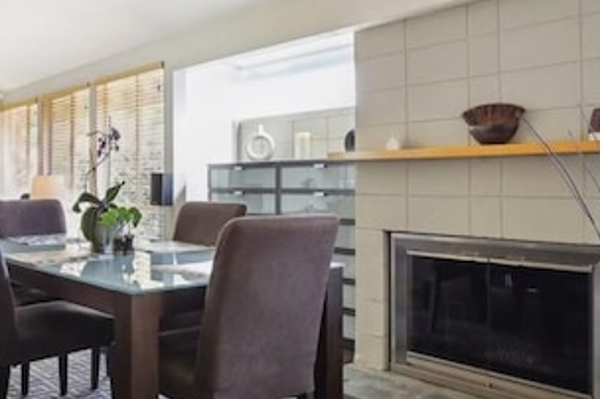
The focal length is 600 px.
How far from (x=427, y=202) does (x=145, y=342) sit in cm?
205

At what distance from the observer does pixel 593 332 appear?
3.06 meters

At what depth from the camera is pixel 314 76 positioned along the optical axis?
5052 mm

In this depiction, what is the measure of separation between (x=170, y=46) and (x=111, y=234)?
258 centimetres

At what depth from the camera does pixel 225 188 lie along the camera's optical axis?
478 centimetres

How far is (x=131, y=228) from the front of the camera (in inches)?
111

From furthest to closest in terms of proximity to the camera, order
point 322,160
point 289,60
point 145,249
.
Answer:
point 289,60 > point 322,160 > point 145,249

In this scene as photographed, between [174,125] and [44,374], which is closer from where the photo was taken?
[44,374]

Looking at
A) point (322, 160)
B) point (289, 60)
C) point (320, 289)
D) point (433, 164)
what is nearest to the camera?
point (320, 289)

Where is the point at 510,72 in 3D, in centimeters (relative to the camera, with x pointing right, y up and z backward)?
(98, 62, -319)

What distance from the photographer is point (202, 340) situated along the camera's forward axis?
1864 mm

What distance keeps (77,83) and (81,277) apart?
4553 millimetres

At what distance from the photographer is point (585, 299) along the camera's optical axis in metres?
3.09

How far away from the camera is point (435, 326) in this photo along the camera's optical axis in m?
3.58

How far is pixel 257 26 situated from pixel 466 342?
7.84 ft

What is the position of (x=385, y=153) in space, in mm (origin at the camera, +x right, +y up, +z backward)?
(442, 256, -3471)

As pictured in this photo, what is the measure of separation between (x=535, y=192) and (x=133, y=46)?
11.8 feet

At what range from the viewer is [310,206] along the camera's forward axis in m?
4.28

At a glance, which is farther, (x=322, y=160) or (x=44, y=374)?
(x=322, y=160)

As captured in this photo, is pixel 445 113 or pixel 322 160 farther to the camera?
pixel 322 160

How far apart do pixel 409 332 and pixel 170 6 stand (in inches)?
108

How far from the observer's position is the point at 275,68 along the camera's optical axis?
17.1 ft

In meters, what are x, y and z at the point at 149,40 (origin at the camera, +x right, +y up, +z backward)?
(-1.31, 1.37, -5.05)
